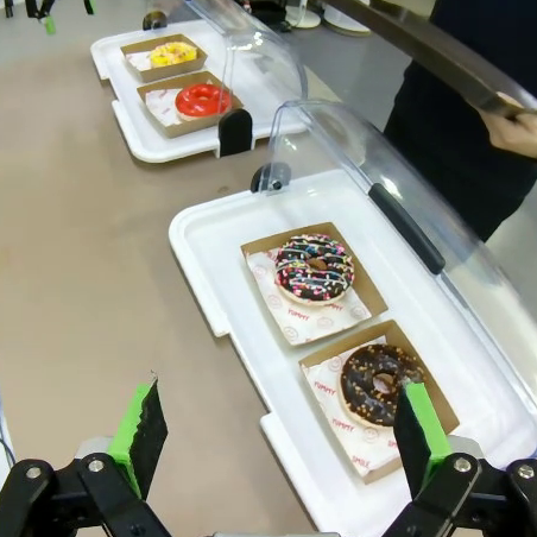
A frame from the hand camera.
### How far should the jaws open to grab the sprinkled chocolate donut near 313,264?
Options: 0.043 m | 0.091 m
0.091 m

